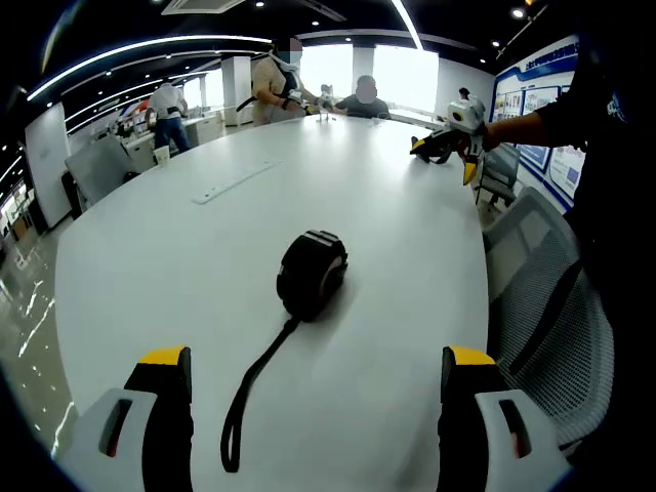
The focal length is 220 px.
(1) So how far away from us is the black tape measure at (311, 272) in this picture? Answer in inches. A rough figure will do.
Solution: Roughly 8 in.
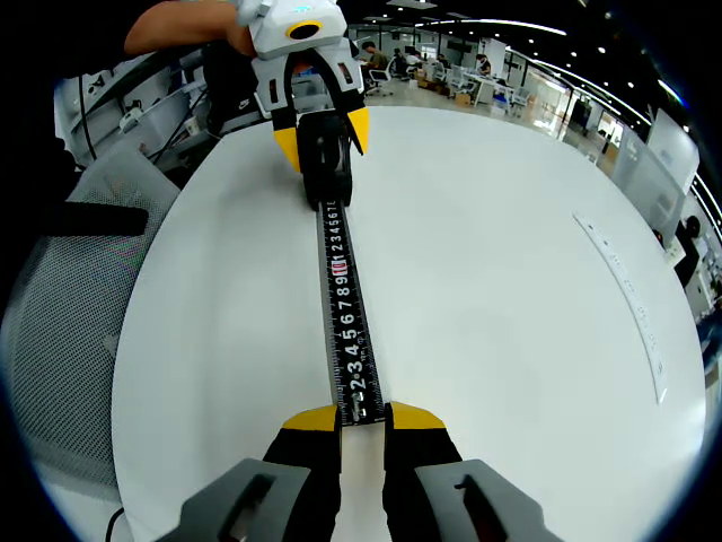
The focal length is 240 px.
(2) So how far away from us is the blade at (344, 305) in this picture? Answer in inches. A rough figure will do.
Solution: Roughly 6 in.
